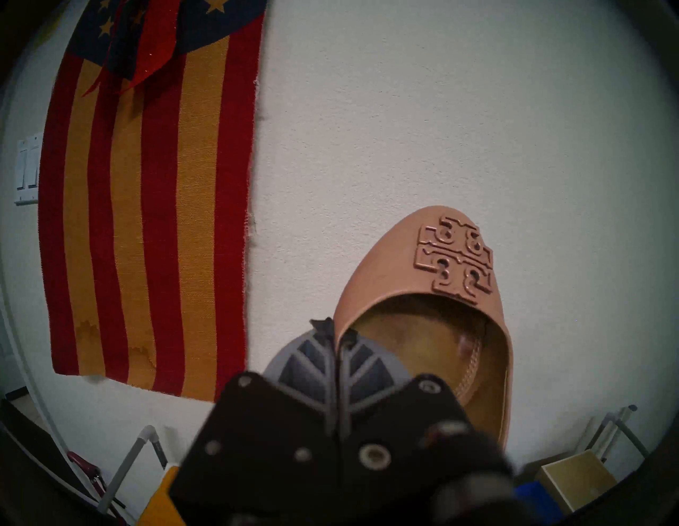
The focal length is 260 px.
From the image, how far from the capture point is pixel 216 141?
281 millimetres

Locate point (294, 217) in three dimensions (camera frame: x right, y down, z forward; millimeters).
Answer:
(-53, -54, 311)

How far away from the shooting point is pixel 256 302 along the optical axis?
1.106 ft

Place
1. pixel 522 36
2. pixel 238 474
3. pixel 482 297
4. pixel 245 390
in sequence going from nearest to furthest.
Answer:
pixel 238 474 < pixel 245 390 < pixel 482 297 < pixel 522 36

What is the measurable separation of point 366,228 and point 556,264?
279mm

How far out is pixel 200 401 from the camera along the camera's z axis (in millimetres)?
375

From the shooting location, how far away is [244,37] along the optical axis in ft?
0.830

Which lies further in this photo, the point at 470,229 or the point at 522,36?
the point at 522,36

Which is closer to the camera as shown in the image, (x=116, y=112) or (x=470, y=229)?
(x=470, y=229)

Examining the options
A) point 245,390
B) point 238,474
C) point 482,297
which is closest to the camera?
point 238,474

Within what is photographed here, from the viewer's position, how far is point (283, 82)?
0.274 metres

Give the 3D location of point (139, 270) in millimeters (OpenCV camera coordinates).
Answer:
(-268, 12, 319)

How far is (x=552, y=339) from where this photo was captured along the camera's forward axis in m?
0.358

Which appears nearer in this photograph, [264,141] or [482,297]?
[482,297]

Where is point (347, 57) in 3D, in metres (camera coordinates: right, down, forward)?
(0.011, -0.233, 0.268)

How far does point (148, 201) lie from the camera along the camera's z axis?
29.6 centimetres

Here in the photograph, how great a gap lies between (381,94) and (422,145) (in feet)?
0.246

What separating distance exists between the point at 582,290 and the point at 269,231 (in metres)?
0.469

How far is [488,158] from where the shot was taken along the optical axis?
0.970ft

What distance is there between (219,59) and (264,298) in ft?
0.968

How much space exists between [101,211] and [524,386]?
2.254 feet

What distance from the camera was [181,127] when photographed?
10.85 inches

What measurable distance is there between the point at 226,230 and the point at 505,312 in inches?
15.29
